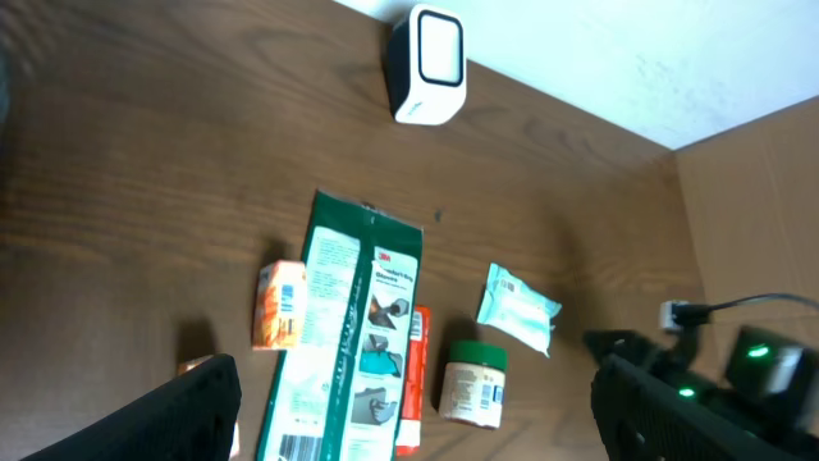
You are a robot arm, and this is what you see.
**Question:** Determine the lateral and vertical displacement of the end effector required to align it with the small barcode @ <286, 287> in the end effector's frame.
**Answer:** The gripper should go 0.109 m to the left and 0.129 m down.

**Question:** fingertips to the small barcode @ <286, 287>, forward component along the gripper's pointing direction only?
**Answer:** About 0.229 m along the axis.

